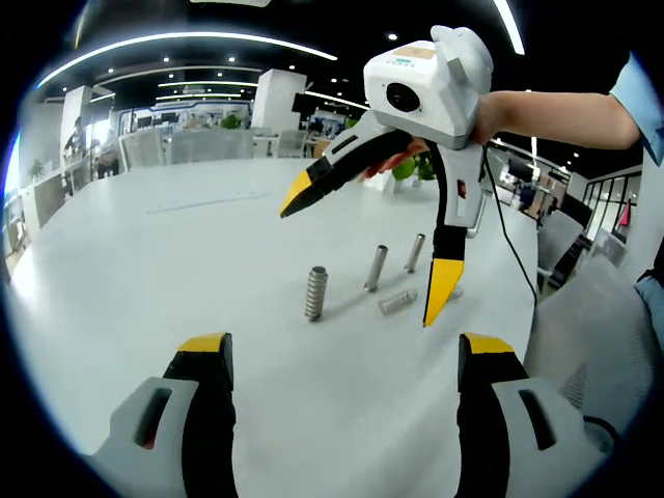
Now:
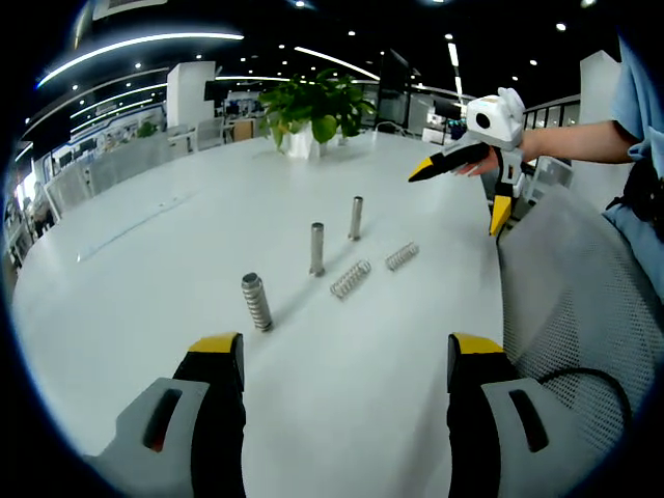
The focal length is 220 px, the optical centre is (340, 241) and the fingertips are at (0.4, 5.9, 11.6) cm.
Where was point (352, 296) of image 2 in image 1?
[395, 315]
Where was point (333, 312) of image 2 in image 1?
[376, 324]
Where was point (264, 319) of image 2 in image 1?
[316, 309]
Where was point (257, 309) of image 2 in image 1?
[315, 299]
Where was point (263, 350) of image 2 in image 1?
[305, 335]
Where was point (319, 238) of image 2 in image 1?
[381, 259]
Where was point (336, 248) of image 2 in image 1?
[392, 273]
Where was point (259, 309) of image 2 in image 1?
[316, 299]
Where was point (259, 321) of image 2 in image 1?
[311, 310]
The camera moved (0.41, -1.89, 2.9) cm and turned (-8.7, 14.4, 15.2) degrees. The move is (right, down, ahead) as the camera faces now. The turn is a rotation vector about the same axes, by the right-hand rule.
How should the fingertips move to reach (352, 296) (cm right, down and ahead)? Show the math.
Same point in image 1: (395, 315)
Lens distortion: too large to triangulate
Depth by eye ≈ 20.8 cm
Right of the camera = (x − centre x) × depth / focal length = (352 − 340) × 20.8 / 220 = 1.1 cm
Down from the camera = (y − centre y) × depth / focal length = (296 − 241) × 20.8 / 220 = 5.2 cm
Offset = (right, down, depth) − fingertips = (1.1, 5.2, 20.8) − (0.4, 5.9, 11.6) = (0.7, -0.7, 9.2) cm
Between the fingers? no
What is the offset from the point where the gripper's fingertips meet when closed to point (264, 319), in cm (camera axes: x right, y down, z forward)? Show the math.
Same point in image 1: (316, 309)
Lens distortion: too large to triangulate
Depth by eye ≈ 15.9 cm
Right of the camera ≈ -6.1 cm
Down from the camera ≈ 6.1 cm
Offset = (right, down, depth) − fingertips = (-6.1, 6.1, 15.9) − (0.4, 5.9, 11.6) = (-6.5, 0.2, 4.3) cm
Between the fingers? no
